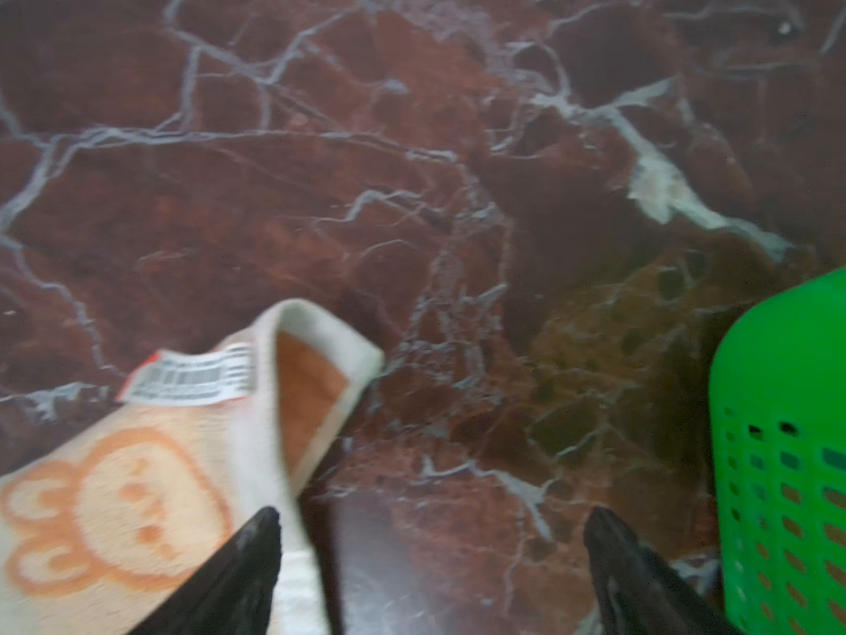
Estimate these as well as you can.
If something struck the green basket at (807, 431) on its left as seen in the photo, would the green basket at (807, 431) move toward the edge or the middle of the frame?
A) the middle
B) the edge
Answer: B)
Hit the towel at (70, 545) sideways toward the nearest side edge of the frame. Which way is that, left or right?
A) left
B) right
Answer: A)
